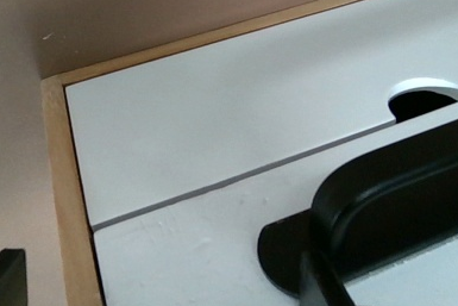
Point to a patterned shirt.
can't see any patterned shirt
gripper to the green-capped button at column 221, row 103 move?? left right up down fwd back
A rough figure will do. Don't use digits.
green-capped button not found
